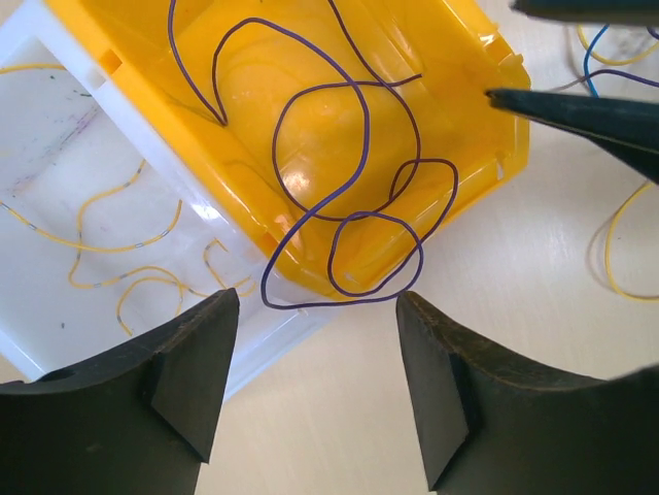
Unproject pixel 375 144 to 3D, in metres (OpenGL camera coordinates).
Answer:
(0.024, 0.060, -0.225)

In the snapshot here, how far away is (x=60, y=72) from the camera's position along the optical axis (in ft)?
0.536

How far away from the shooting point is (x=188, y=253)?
0.790 feet

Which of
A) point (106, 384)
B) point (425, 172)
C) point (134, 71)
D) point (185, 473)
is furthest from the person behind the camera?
point (425, 172)

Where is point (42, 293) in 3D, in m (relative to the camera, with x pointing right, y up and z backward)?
(-0.181, -0.025, -0.250)

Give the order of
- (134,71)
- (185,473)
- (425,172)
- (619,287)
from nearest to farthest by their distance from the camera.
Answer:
(185,473) < (134,71) < (425,172) < (619,287)

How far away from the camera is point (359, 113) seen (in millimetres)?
222

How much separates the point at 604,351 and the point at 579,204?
0.320ft

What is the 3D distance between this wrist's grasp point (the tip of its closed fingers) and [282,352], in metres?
0.079

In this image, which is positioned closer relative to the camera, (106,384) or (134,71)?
(106,384)

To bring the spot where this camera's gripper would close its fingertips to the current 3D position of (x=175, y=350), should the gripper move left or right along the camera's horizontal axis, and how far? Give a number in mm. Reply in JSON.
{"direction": "left", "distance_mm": 30}

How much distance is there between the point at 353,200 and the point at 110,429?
0.183 metres

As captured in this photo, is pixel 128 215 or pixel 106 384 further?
pixel 128 215

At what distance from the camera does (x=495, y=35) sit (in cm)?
14.6

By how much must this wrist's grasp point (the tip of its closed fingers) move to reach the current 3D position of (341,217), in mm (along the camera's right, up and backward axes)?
(11, 37, -84)

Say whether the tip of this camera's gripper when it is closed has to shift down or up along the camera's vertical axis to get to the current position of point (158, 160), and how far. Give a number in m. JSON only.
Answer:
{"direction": "up", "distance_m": 0.053}

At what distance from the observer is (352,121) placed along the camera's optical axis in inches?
8.76

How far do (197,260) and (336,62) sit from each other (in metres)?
0.138

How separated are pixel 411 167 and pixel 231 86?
109 mm

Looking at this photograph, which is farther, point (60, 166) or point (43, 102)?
point (60, 166)

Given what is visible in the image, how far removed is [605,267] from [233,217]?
221mm

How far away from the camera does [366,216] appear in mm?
219

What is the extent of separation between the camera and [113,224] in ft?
0.782

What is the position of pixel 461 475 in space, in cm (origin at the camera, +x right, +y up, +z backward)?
(2.6, -4.5, -8.1)

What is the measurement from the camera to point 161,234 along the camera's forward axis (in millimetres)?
239

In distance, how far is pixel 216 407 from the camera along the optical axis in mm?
124

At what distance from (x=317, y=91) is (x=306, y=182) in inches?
1.95
